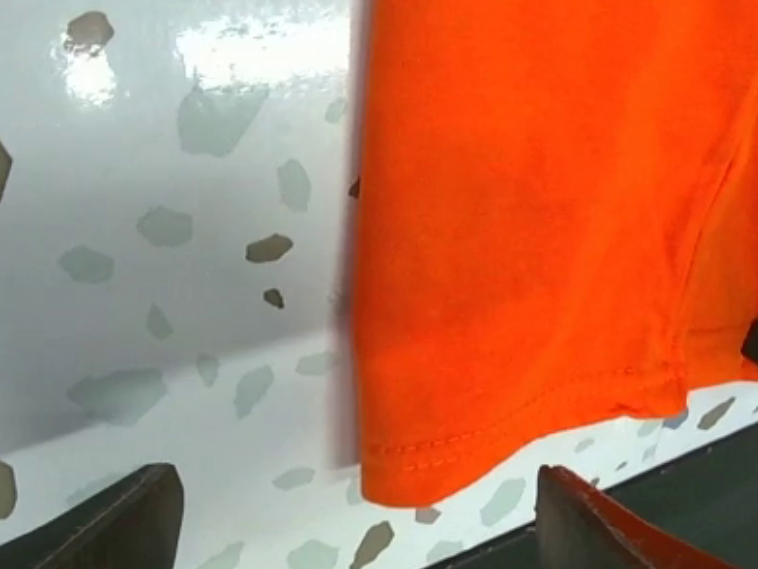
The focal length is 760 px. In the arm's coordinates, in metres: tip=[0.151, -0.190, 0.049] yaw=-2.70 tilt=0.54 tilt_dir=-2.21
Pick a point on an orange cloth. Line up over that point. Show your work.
Orange cloth: pixel (641, 88)
Where the gripper would land: (277, 368)
Gap right in the picture ~ 0.093 m
Gap up in the picture ~ 0.057 m
Picture right, in the arm's axes = (cos(yaw), sin(yaw)) = (cos(-2.70), sin(-2.70)) = (-0.904, -0.427)
Picture up, in the arm's axes = (-sin(yaw), cos(yaw)) = (0.427, -0.904)
Move = gap right * picture right + gap up * picture up = 0.093 * (-0.904, -0.427) + 0.057 * (0.427, -0.904) = (-0.060, -0.091) m
Target = tip + move = (0.151, -0.190) + (-0.060, -0.091) = (0.091, -0.281) m
Length of the move = sqrt((-0.060)**2 + (-0.091)**2) = 0.109 m
Lined up to begin with (within 0.02 m)? 0.109 >= 0.02, so no
